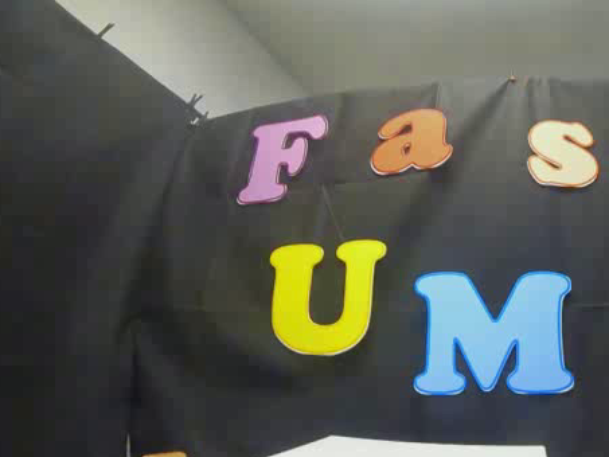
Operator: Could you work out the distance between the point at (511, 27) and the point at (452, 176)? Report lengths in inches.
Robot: 67.1
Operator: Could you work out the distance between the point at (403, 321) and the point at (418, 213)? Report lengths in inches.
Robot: 12.4
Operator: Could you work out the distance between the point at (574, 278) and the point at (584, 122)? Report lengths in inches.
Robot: 21.4
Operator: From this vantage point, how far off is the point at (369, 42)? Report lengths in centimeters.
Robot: 255.8
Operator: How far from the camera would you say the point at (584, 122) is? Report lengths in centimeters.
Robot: 101.2
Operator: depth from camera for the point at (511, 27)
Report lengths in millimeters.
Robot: 2097
